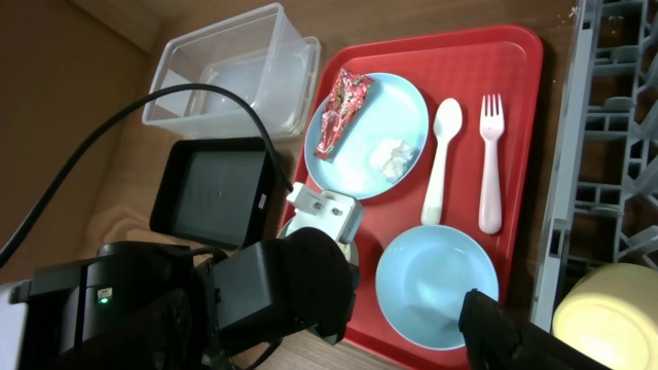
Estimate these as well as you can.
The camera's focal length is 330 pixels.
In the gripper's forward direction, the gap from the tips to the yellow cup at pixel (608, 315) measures 8.2 centimeters.
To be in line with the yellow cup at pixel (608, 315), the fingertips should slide 17.4 centimeters to the right.
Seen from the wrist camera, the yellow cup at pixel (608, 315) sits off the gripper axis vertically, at 8.7 centimeters down.
